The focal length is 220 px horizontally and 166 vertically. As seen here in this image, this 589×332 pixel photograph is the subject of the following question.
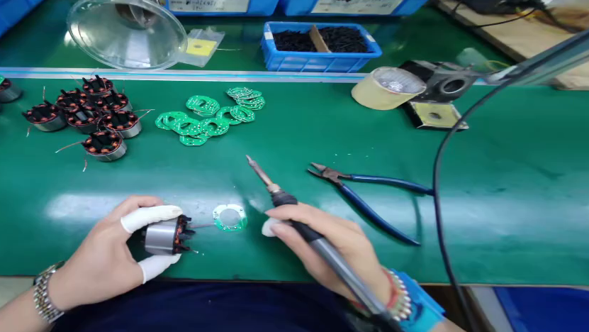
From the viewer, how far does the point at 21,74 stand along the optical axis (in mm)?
221

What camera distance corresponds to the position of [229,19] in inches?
20.41

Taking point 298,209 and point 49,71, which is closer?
point 298,209

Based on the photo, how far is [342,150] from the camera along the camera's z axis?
396 mm

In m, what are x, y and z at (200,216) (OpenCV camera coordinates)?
(-0.110, 0.085, 0.270)

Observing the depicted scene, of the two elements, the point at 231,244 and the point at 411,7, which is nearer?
the point at 231,244

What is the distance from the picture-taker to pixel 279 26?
44.7 cm

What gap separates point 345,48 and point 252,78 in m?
0.190

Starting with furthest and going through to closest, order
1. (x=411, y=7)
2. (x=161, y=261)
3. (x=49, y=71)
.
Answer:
(x=411, y=7)
(x=49, y=71)
(x=161, y=261)

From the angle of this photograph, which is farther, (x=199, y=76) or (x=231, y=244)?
(x=199, y=76)

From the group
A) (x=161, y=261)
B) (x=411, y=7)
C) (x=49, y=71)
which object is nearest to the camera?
(x=161, y=261)

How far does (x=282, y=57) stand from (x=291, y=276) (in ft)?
1.432

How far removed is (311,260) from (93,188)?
273 millimetres

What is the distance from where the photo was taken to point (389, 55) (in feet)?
2.990

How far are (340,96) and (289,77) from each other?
103mm

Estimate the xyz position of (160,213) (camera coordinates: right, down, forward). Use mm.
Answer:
(-118, 62, 189)

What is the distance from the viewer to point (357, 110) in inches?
18.05

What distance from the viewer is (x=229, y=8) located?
1.533 ft

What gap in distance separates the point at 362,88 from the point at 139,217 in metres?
0.438

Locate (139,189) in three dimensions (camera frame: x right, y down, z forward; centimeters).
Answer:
(-19.4, 4.7, 25.3)

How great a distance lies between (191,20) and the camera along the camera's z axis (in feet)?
1.531

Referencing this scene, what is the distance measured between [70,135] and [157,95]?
168mm

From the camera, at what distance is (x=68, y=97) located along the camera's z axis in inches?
8.87
